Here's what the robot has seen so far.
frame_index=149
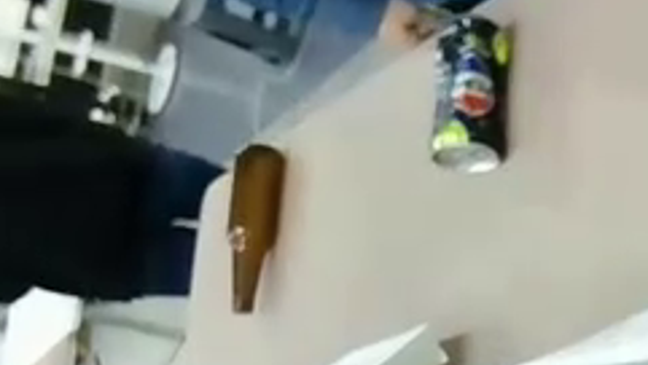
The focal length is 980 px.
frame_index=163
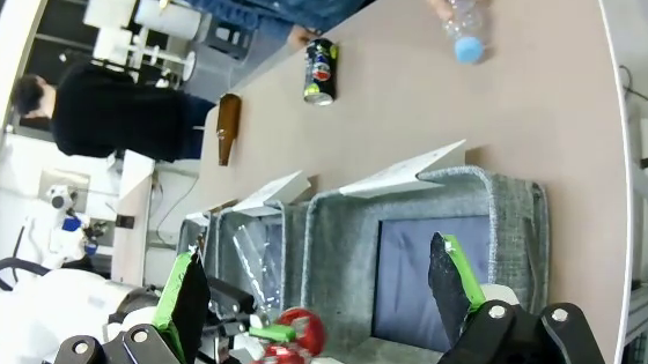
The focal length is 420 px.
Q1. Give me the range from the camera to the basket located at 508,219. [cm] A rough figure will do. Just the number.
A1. 32

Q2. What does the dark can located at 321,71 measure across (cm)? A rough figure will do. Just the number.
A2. 6

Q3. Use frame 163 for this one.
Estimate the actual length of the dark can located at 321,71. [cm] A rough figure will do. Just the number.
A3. 12

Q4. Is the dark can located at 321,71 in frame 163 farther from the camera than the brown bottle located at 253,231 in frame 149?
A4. No

